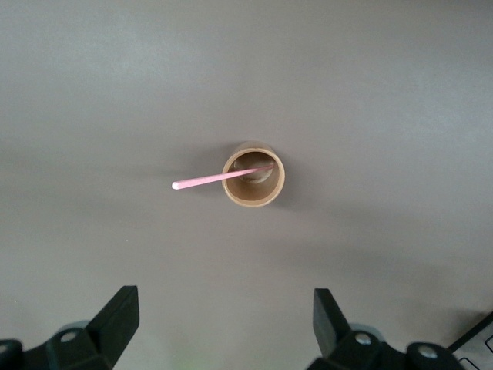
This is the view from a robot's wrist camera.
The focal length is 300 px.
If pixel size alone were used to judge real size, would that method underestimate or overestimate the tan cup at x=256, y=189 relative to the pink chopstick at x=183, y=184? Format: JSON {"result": "underestimate"}
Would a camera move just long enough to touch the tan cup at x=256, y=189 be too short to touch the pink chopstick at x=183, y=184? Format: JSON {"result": "no"}
